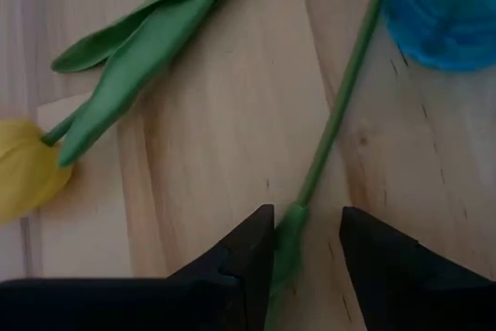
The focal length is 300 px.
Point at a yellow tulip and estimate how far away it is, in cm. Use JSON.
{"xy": [28, 178], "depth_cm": 11.8}
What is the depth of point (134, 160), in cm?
12.8
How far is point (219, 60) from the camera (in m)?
0.126
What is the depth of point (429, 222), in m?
0.106
